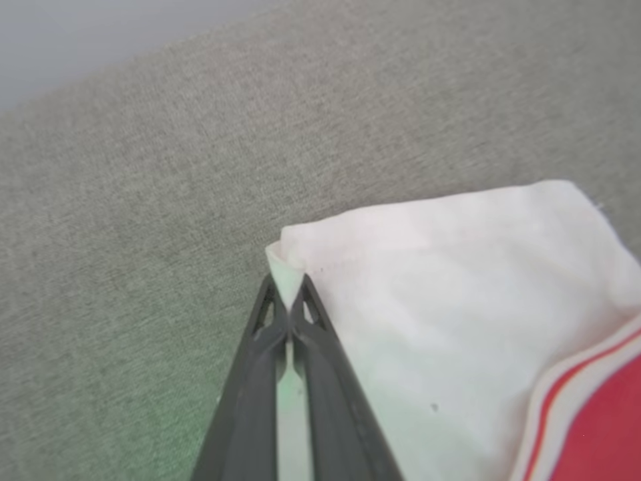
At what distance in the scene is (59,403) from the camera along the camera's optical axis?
0.11 meters

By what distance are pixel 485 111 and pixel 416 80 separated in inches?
1.29

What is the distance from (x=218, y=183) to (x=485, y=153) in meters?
0.11

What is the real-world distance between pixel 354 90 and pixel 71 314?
0.482ft

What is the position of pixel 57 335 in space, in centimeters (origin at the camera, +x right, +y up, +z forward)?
(-9.9, -3.6, 11.4)

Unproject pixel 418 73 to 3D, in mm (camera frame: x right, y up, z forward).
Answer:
(43, 75, 147)

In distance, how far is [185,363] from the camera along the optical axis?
4.61 inches

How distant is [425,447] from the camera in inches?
4.55

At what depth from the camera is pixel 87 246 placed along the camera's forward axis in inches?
4.80

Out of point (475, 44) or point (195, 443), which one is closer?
point (195, 443)

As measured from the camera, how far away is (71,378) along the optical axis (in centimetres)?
11.2

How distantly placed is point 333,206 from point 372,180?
0.02 m

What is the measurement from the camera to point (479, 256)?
12.8 cm

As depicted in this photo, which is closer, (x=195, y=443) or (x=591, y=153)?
(x=195, y=443)

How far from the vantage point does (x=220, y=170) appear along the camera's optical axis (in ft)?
0.43

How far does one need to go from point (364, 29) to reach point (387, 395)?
156 millimetres

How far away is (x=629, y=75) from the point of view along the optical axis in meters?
0.16

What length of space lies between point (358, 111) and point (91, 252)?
12.5 cm

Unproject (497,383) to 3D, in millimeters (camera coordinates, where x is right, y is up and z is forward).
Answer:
(61, -49, 119)

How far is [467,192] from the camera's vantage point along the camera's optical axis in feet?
0.47
